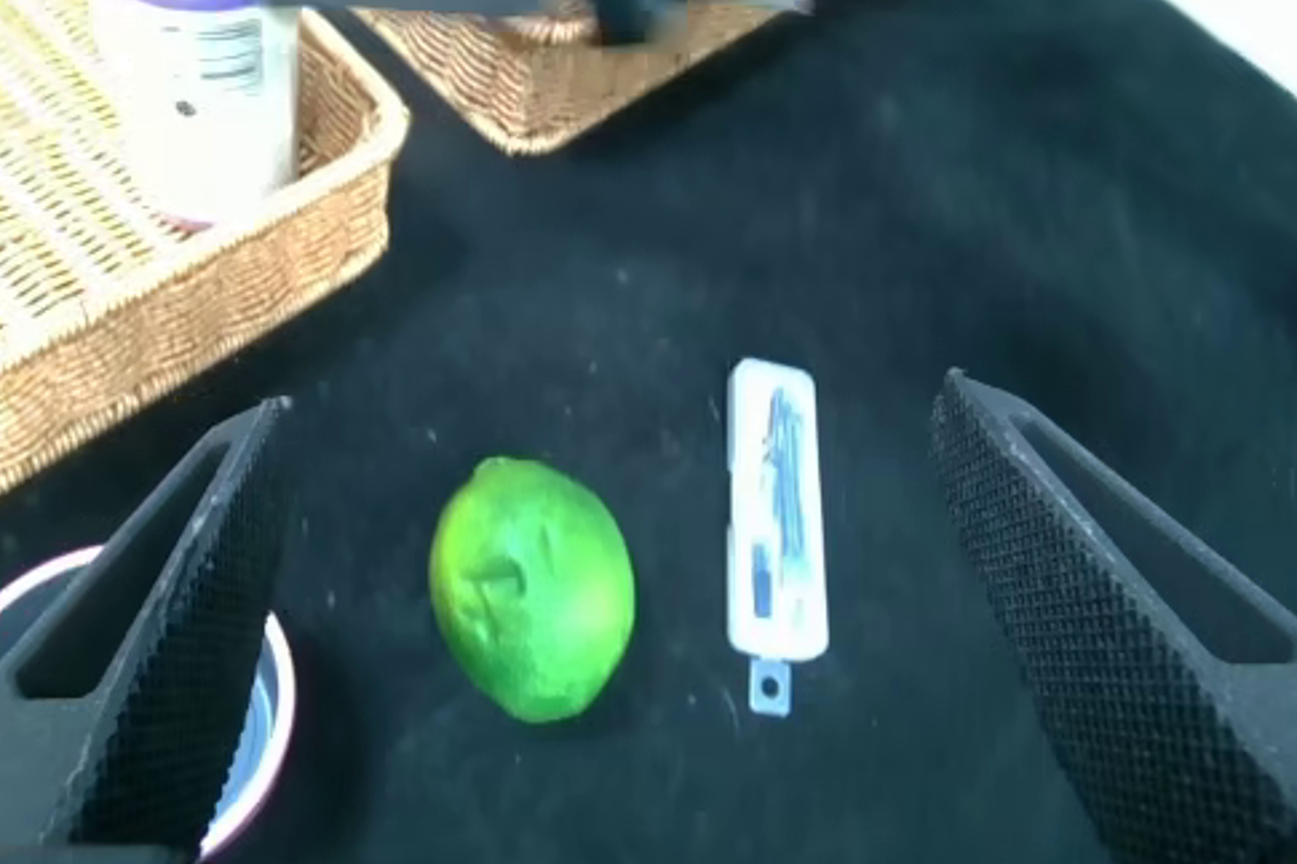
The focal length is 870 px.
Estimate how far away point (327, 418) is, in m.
0.329
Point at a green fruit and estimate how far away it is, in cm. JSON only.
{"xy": [533, 584], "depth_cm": 25.6}
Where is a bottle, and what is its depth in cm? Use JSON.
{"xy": [193, 38], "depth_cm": 26.3}
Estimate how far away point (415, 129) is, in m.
0.405
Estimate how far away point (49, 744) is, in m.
0.070
